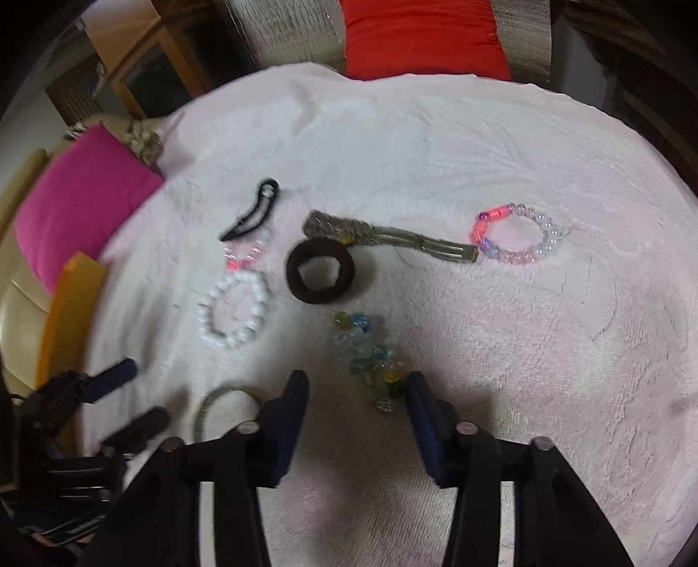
depth to the spot at x=557, y=228 (cm) = 13.4
point-to-point distance the spot at x=347, y=158–the spot at x=557, y=228 (cm) = 18.9
farther target (the spot at x=347, y=158, the spot at x=544, y=411) = spot at x=347, y=158
